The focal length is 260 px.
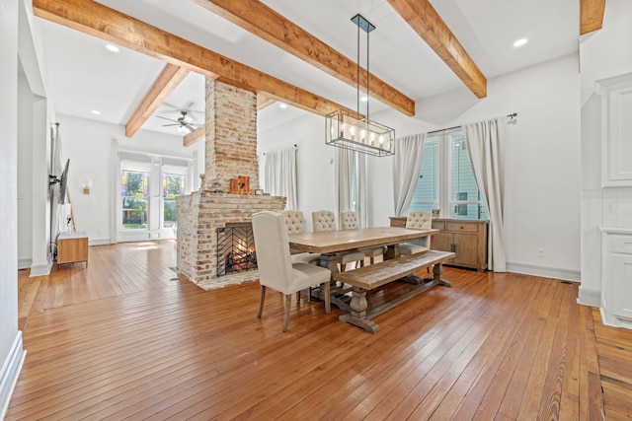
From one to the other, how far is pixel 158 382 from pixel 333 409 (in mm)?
1076

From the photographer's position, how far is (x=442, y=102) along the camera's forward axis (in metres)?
4.97

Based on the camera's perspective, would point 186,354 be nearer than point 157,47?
Yes

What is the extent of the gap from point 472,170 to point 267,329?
4.31 m

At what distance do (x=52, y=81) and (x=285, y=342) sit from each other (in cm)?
634

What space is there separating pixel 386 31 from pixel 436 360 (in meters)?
3.48

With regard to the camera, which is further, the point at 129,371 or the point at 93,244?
the point at 93,244

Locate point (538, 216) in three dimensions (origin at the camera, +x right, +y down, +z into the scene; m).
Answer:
(3.42, 0.09, 4.03)

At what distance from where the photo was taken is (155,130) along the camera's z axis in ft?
26.2

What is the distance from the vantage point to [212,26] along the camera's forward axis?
3.09 m

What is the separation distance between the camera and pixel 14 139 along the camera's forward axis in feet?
5.91

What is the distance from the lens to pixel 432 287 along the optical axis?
11.3ft

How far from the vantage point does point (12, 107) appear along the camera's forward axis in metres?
1.73

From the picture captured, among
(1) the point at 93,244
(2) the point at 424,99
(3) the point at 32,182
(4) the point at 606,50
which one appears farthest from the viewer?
(1) the point at 93,244

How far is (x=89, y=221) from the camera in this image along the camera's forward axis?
694 cm

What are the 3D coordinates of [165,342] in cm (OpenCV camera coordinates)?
(-119, 104, 207)

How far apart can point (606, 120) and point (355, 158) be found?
4.08 meters

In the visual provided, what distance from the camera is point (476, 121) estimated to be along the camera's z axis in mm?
4570

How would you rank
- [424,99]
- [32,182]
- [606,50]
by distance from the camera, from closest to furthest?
[606,50] < [32,182] < [424,99]

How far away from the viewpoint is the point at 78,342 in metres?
2.04

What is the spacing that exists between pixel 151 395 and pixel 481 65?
5448mm

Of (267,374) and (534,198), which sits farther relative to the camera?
(534,198)

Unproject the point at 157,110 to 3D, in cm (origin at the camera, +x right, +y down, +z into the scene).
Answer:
(-372, -234, 616)
